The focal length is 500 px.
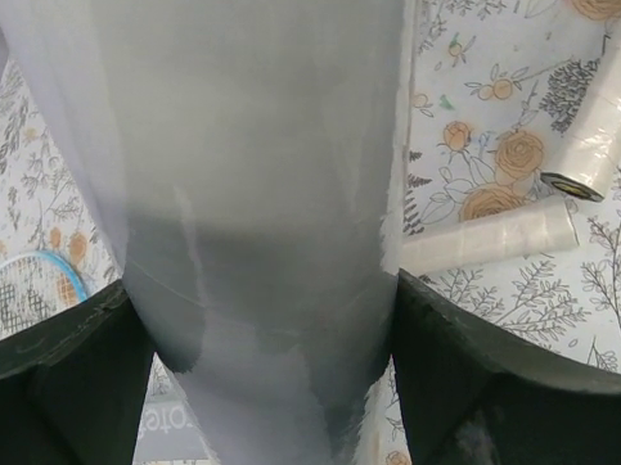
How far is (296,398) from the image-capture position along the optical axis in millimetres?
114

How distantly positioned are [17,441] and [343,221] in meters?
0.057

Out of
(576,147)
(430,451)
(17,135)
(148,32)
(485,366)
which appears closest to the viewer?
(148,32)

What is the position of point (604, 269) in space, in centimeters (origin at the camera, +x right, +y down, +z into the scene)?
(16.3, 2.0, 28.7)

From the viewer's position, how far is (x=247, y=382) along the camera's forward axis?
0.108 meters

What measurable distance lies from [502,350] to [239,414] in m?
0.062

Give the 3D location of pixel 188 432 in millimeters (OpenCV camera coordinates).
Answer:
(-91, 148, 370)

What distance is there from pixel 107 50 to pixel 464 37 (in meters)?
0.314

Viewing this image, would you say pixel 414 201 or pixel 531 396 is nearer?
pixel 531 396

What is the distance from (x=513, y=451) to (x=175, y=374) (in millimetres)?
80

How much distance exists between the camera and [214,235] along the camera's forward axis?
0.080 m

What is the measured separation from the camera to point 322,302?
9.5cm

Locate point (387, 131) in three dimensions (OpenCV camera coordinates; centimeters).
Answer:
(1.2, -1.6, 8.2)

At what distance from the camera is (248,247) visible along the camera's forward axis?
0.082 meters

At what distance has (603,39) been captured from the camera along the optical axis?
0.959 feet

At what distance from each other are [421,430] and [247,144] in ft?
0.242

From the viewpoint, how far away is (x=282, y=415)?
0.387ft

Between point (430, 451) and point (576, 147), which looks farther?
point (576, 147)

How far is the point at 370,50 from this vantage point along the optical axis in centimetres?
6.9

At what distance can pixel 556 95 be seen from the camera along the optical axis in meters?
0.302

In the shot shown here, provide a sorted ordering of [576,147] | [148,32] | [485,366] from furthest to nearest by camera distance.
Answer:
[576,147] > [485,366] > [148,32]

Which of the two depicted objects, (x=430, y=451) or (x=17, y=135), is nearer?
(x=430, y=451)
